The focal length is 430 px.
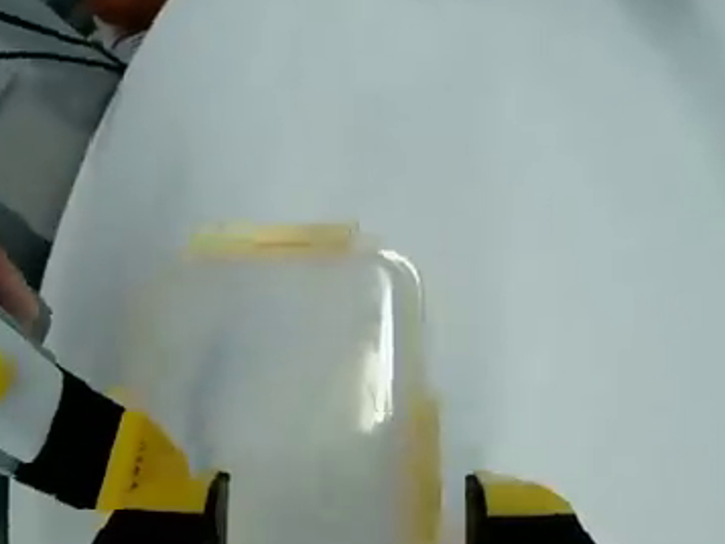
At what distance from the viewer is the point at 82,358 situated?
21.7 centimetres

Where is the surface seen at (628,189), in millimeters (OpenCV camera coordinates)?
(173, -55, 239)

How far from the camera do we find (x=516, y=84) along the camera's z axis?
276 mm

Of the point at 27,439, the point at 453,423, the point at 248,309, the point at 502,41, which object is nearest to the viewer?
the point at 27,439

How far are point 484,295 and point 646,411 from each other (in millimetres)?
114

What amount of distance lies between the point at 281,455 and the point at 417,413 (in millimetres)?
69

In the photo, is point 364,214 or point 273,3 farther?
point 273,3

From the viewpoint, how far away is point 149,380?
21.0cm

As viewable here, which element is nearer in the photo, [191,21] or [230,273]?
[230,273]

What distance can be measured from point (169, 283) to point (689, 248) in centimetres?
32.5

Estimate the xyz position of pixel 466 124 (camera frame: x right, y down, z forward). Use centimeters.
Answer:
(6.7, -9.5, 26.2)

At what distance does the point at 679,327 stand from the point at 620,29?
0.287 meters

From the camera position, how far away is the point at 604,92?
10.73 inches

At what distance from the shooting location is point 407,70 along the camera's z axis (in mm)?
284

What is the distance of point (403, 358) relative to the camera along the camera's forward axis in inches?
8.18

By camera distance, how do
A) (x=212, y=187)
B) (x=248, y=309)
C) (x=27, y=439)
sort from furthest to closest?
1. (x=212, y=187)
2. (x=248, y=309)
3. (x=27, y=439)

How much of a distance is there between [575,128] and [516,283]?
129 mm

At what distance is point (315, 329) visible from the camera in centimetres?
21.6

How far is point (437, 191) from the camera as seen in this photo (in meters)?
0.243

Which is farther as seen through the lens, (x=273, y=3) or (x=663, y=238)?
(x=273, y=3)

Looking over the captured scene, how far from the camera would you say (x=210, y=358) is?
0.213 m

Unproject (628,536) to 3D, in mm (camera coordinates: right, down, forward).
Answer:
(142, 135, 161)

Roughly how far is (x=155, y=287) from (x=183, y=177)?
0.253ft
